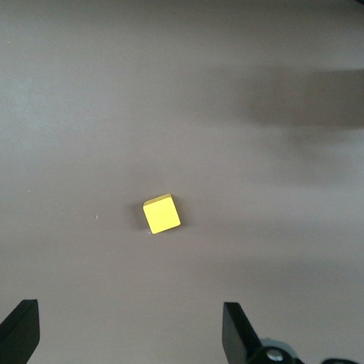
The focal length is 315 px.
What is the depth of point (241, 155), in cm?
54.3
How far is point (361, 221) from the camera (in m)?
0.554
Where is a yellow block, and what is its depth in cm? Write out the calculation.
Pixel: (161, 216)
Edges: (146, 219), (177, 208)
Apparent size = sqrt((177 - 146)^2 + (219 - 208)^2) = 33 px
Actual size ≈ 5.2 cm
Distance from the camera = focal length * actual size / apparent size = 315 * 5.2 / 33 = 49.6 cm
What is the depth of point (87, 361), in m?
0.603
